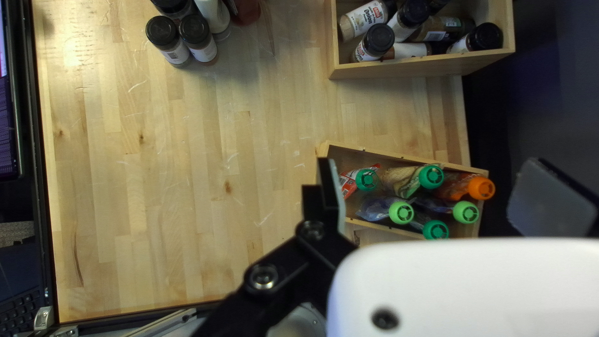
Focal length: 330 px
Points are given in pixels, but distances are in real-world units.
> Please determine how far apart the point at column 334, row 260 and the point at column 500, row 263 are.
The direct distance between the point at column 334, row 260 and the point at column 500, row 263 works out to 43 mm.
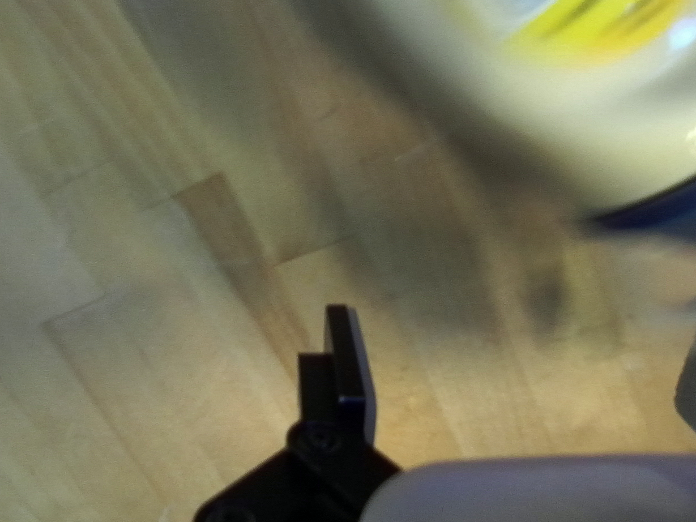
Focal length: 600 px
> Please determine how far apart the point at column 119, row 174 and the point at column 106, row 235 are.
The direct distance between the point at column 119, row 174 and the point at column 106, row 235 works out to 21 mm.
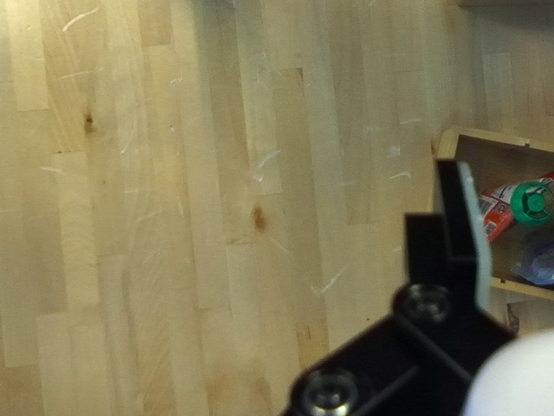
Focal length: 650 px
> Please determine how far apart the point at column 45, row 90 and the point at column 314, row 98 are.
The direct distance between the point at column 45, row 90 and the point at column 314, row 98 works out to 238 mm.
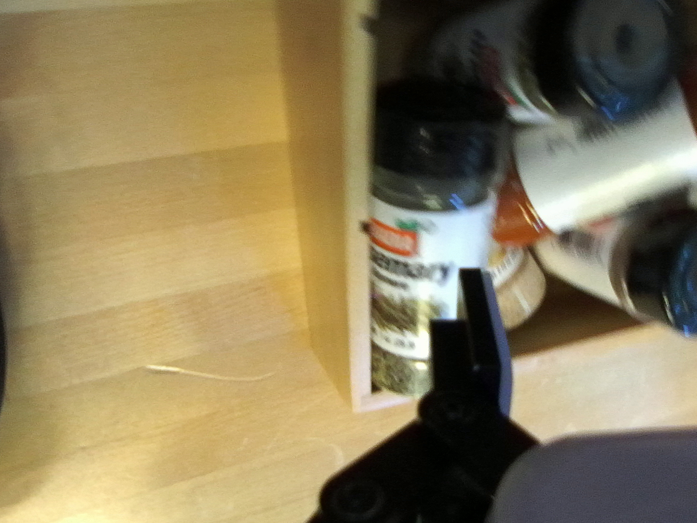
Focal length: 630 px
> Please determine how far apart the wooden box at column 325, row 156 and the black-capped spice jars at column 616, row 161 are.
The direct distance between the wooden box at column 325, row 156 and the black-capped spice jars at column 616, row 161 works out to 95 mm.
